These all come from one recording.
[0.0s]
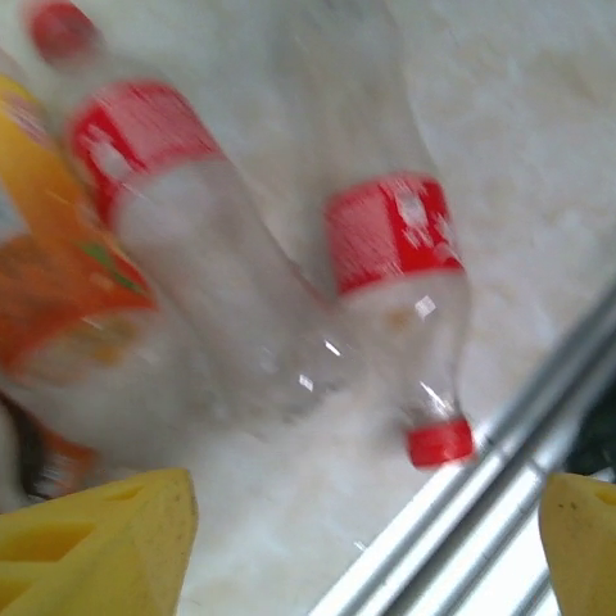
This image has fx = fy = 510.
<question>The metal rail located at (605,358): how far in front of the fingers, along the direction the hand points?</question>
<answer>17.6 cm</answer>
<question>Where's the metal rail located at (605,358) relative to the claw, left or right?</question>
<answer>Right</answer>
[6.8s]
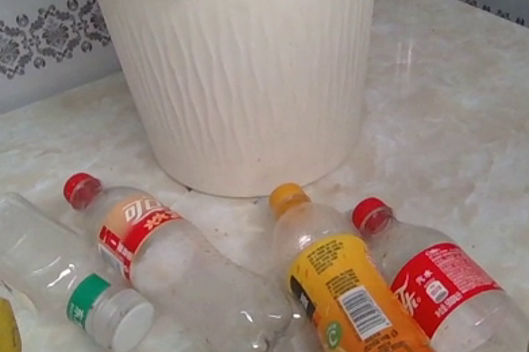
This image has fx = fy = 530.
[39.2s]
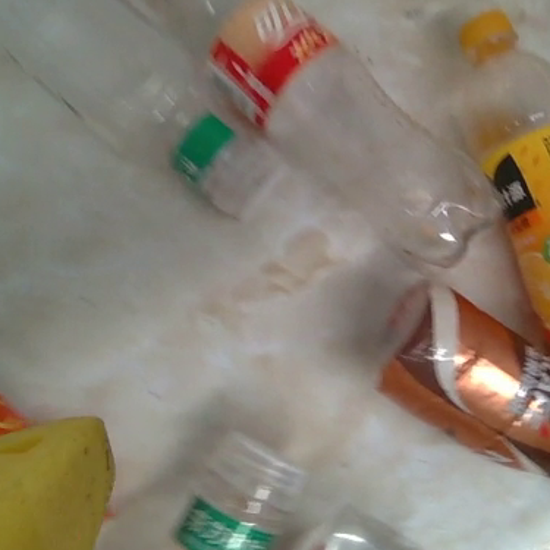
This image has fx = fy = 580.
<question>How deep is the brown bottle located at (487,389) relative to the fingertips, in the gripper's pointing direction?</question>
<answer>12.6 cm</answer>
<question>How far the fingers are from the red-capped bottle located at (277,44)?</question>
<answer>22.7 cm</answer>
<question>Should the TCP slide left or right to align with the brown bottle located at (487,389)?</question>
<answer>Right</answer>
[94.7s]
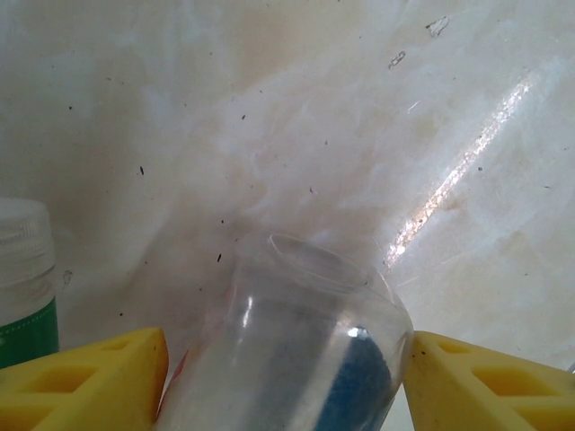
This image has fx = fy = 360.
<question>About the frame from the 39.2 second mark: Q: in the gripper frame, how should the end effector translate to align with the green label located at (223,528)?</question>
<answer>Left by 5.3 cm, down by 13.2 cm</answer>
